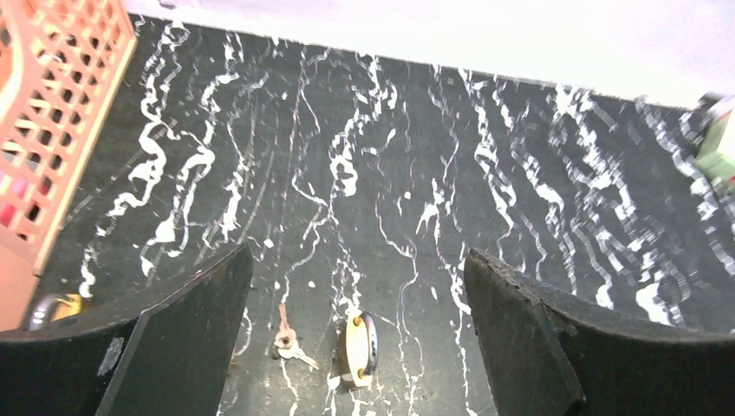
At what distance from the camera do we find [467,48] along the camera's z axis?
466mm

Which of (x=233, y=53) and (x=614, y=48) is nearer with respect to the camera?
(x=233, y=53)

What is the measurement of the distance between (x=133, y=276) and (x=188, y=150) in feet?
0.393

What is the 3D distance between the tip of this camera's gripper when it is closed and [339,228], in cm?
17.7

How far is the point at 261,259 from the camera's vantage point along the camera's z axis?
0.299 m

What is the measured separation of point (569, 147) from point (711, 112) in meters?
0.293

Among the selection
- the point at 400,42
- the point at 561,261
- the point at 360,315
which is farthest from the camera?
the point at 400,42

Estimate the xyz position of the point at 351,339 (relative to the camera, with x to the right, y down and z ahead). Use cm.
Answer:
(-0.6, 8.3, 24.4)

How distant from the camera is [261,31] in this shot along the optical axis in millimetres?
425

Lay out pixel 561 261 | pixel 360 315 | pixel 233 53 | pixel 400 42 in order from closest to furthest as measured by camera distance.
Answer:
pixel 360 315
pixel 561 261
pixel 233 53
pixel 400 42

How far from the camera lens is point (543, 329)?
8.4 cm

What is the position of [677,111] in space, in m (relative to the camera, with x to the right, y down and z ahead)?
(0.447, -0.142, 0.522)

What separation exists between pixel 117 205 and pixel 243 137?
119mm

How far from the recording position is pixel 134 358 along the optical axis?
0.074 metres

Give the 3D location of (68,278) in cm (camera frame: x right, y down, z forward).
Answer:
(-20.7, 4.8, 26.3)

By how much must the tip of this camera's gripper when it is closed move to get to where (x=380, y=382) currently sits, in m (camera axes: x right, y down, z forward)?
(0.017, 0.107, 0.123)

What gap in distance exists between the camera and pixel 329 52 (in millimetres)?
434

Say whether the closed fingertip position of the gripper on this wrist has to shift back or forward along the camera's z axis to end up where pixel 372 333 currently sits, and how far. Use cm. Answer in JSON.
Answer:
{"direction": "forward", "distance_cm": 9.1}

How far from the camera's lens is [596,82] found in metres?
0.513

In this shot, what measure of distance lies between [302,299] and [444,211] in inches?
6.17

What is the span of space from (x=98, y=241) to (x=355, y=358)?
211 millimetres

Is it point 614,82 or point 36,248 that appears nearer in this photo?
point 36,248

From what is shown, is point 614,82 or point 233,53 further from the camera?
point 614,82

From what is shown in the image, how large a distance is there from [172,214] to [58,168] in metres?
0.090

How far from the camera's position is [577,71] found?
501mm

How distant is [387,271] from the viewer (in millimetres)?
316

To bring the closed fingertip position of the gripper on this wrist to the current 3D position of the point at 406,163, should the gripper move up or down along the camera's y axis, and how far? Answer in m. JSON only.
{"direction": "up", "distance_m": 0.066}
